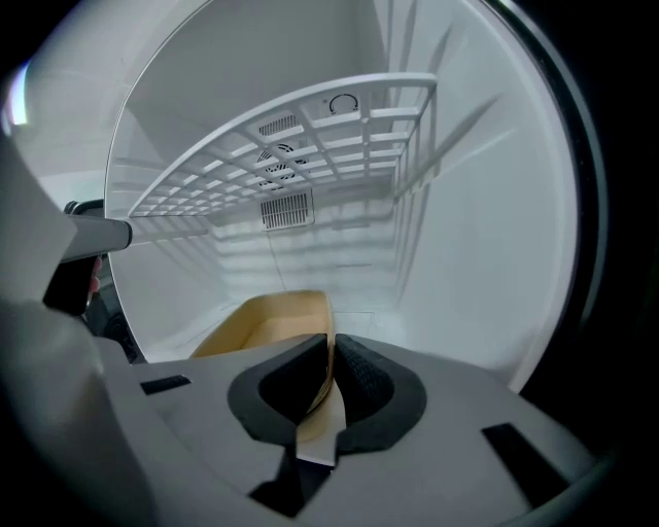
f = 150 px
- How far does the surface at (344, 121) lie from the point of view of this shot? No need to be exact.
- 8cm
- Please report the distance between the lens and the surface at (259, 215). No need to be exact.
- 25cm
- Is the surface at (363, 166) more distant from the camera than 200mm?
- No
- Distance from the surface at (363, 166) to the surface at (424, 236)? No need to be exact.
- 10cm
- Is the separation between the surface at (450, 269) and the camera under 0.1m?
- Yes
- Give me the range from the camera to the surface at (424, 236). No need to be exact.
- 11cm
